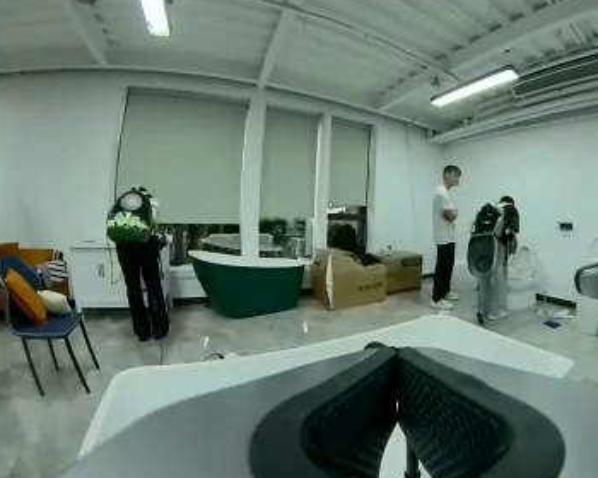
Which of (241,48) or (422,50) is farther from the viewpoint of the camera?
(241,48)

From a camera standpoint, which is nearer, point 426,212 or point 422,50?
point 422,50

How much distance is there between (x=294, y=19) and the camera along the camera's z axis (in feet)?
6.255

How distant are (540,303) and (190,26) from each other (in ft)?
16.033

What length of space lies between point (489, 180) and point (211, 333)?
12.914 feet

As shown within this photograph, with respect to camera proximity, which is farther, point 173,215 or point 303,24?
point 173,215

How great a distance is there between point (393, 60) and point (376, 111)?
3.175 feet

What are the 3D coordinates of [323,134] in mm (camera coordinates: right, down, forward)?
(279, -1412, 3353)

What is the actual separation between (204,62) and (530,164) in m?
4.170

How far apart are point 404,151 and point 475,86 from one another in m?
1.729

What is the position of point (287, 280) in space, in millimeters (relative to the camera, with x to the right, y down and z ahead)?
(-122, 434, 2767)

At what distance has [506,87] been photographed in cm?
211.9

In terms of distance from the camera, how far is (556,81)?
142.9 cm

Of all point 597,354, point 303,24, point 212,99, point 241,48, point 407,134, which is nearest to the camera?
point 597,354

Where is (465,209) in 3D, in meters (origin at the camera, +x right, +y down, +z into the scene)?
(2.546, -0.461, 3.407)

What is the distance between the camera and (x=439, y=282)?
262.5cm

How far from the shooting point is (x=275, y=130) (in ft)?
10.805

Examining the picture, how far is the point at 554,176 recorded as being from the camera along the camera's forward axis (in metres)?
2.038

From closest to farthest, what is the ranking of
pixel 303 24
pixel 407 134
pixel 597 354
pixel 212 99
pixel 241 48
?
pixel 597 354 → pixel 303 24 → pixel 241 48 → pixel 212 99 → pixel 407 134

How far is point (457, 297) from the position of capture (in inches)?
108.89

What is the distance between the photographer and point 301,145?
11.185ft

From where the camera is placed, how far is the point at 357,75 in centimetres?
276.4

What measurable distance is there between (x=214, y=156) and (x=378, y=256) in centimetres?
233.6
